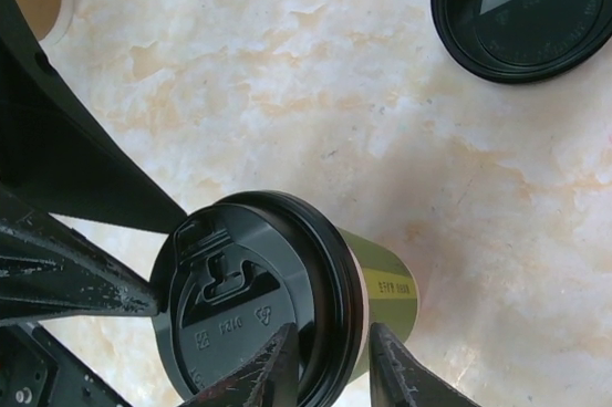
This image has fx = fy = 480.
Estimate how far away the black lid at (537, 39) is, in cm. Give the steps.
Physical size: about 7.6 cm
Edge pixels: (442, 39), (607, 39)
Size in the image = 607 - 442 = 165 px
Distance = focal length * physical size / size in the image = 480 * 7.6 / 165 = 22.1 cm
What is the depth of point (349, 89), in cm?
28.9
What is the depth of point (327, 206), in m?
0.293
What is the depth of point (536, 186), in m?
0.239
